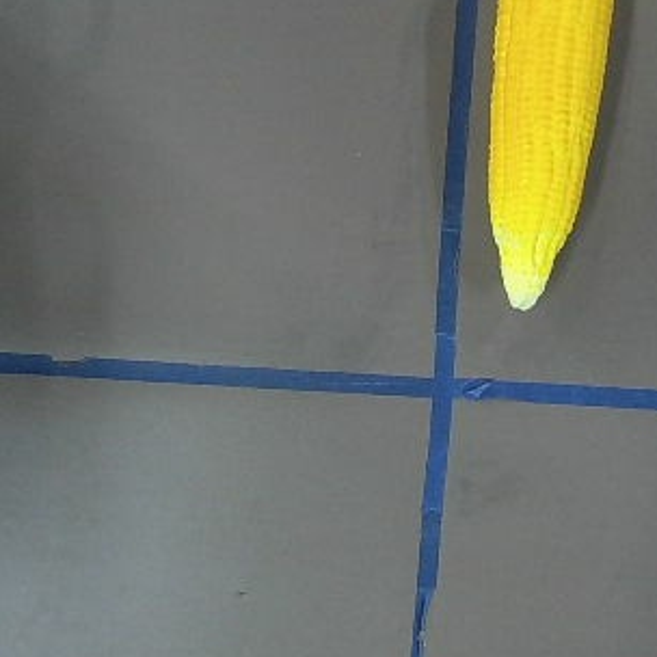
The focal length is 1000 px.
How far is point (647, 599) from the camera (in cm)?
50.8
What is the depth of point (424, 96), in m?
0.474
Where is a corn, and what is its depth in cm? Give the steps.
Location: (552, 81)
Edges: (492, 93), (602, 102)
Apparent size = √((602 − 492)² + (102 − 93)²) = 110 px
Physical size ≈ 4.8 cm
Distance from the camera = focal length × physical size ÷ apparent size = 1000 × 4.8 ÷ 110 = 43.6 cm
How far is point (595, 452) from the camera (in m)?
0.497
